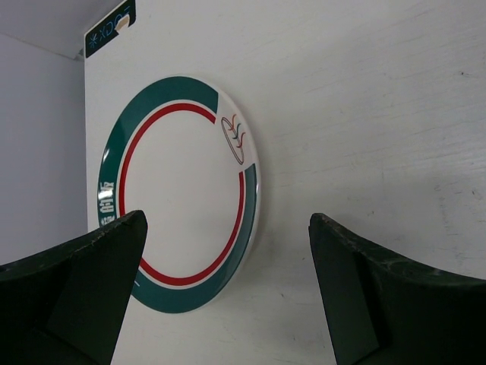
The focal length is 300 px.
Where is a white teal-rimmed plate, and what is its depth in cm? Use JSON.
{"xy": [179, 163], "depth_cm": 27.4}
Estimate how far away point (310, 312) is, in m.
0.194
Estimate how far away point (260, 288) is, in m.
0.218
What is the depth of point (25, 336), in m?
0.068
